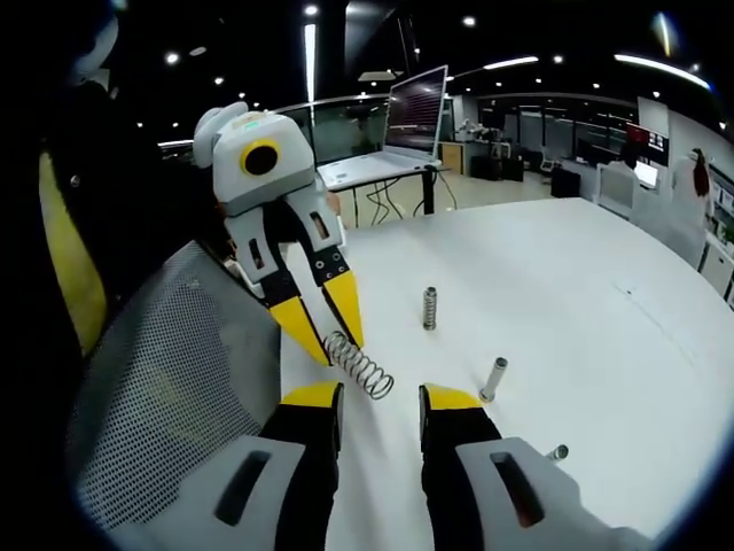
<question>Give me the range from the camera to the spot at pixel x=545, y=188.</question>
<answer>Its depth is about 371.1 centimetres.</answer>
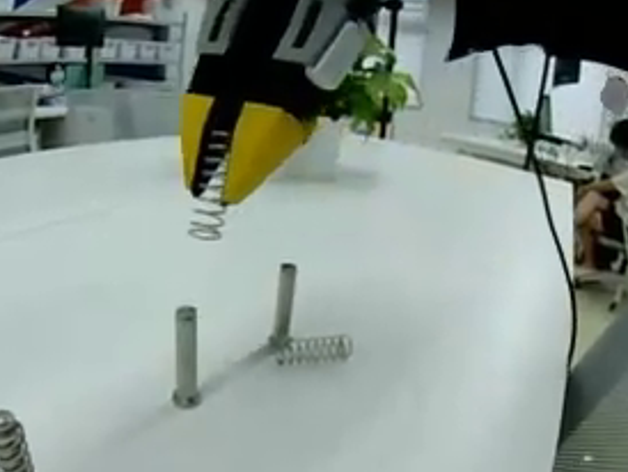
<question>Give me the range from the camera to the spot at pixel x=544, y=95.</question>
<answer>Its depth is about 264.1 centimetres.</answer>
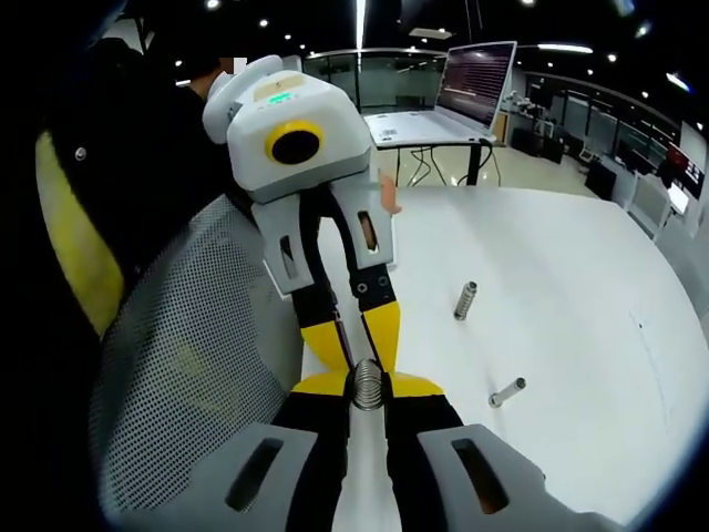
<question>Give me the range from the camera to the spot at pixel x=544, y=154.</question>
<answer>Its depth is about 316.4 centimetres.</answer>
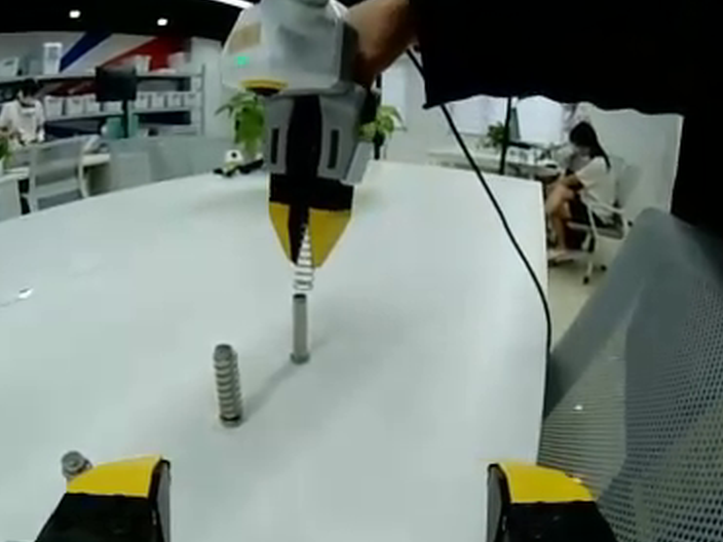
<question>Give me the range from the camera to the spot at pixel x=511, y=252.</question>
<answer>Its depth is about 66.6 centimetres.</answer>
